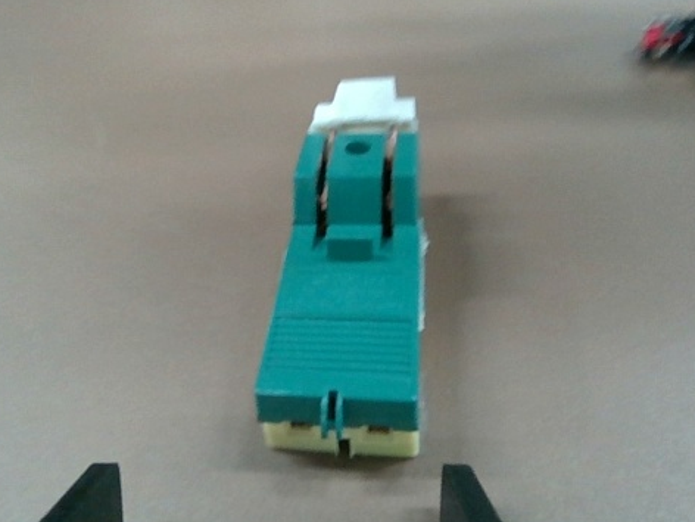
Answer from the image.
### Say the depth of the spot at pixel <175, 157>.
0.30m

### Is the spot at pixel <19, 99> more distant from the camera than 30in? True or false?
false

